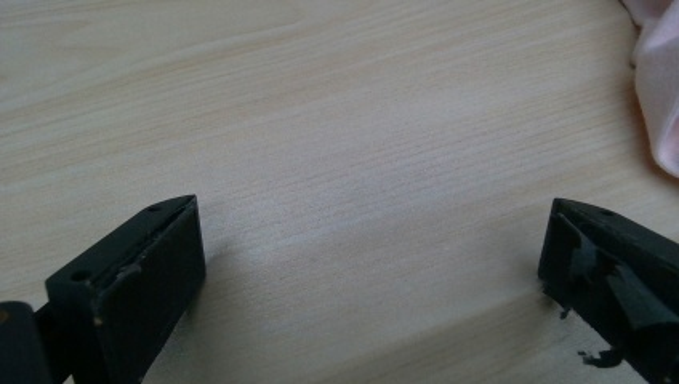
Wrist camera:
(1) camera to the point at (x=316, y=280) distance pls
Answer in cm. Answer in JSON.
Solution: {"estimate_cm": 10.6}
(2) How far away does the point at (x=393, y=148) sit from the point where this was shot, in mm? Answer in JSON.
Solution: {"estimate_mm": 122}
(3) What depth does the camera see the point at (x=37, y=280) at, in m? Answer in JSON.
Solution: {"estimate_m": 0.105}
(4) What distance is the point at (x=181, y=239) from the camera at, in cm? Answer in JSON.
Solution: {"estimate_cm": 8.0}
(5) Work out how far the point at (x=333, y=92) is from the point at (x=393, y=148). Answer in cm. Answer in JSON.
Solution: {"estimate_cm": 3.3}
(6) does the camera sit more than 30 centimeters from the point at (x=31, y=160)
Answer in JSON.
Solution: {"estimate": false}
